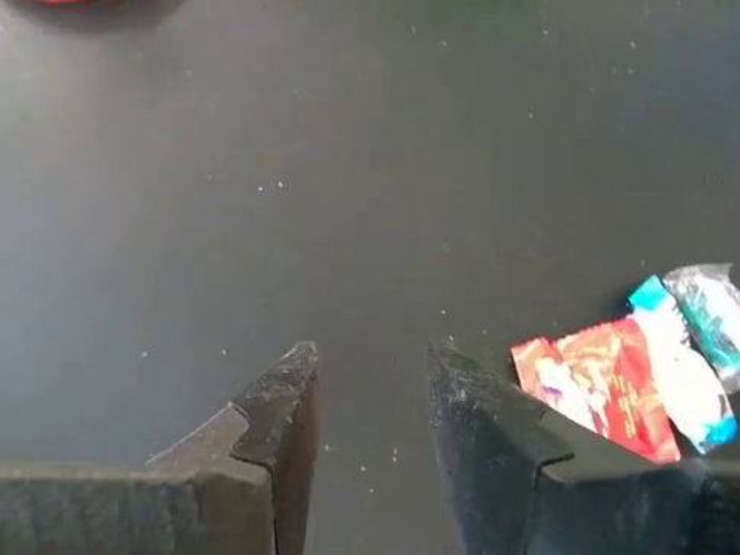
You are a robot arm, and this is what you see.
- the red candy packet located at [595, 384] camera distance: 276 millimetres
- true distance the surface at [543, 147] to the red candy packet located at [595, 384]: 143 millimetres
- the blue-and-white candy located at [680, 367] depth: 278 millimetres
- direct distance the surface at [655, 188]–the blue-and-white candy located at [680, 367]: 109 millimetres
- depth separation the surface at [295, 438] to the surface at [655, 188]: 249 millimetres
